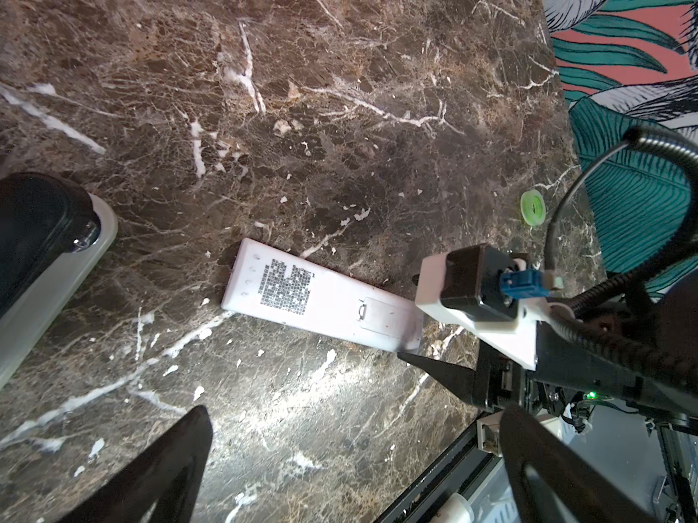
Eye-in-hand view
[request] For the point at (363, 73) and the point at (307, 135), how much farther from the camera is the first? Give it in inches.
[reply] Approx. 1.6 in
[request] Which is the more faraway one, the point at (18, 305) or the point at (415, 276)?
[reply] The point at (415, 276)
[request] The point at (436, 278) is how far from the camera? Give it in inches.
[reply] Approx. 6.5 in
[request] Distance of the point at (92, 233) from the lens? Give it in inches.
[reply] Approx. 6.7 in
